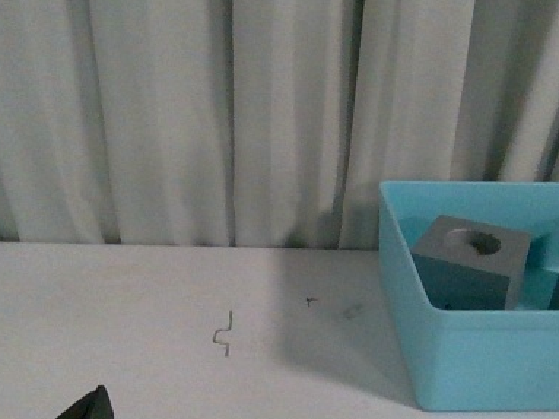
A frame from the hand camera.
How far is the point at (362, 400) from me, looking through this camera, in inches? 18.0
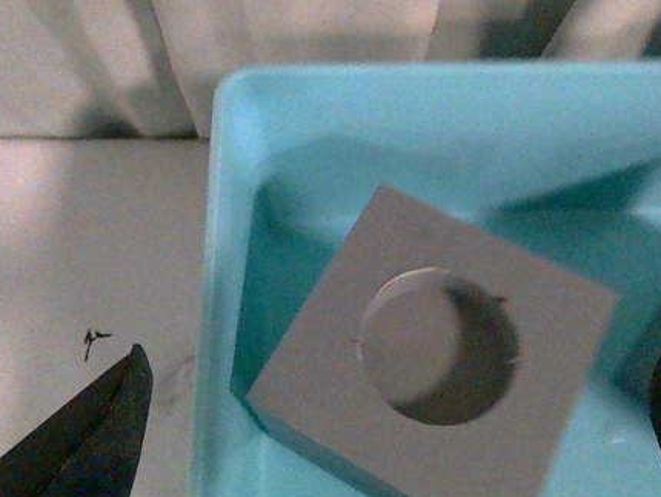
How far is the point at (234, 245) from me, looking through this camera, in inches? 8.5
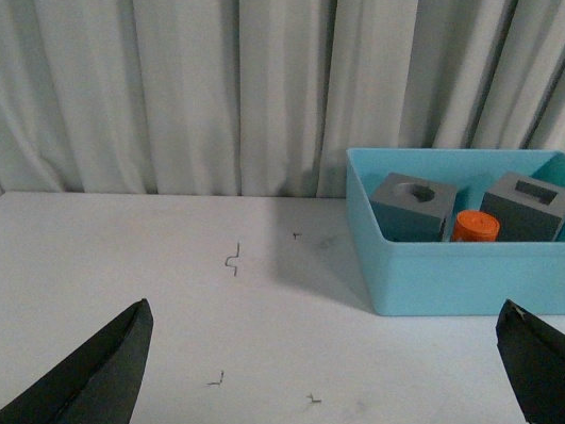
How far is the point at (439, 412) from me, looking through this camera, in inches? 14.3
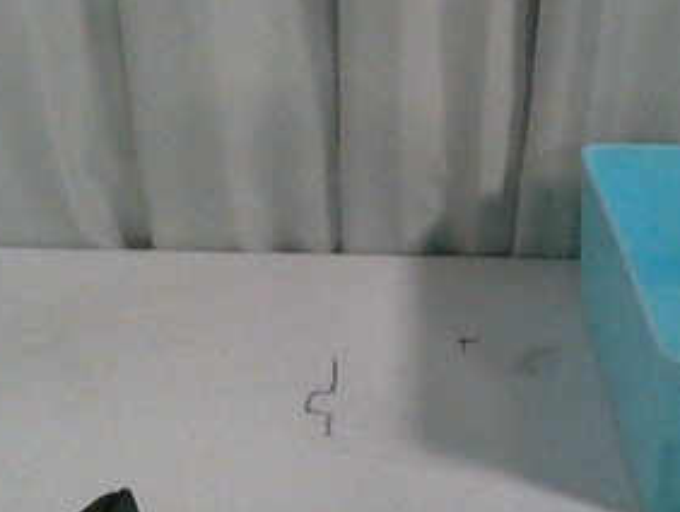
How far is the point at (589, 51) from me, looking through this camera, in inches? 22.6
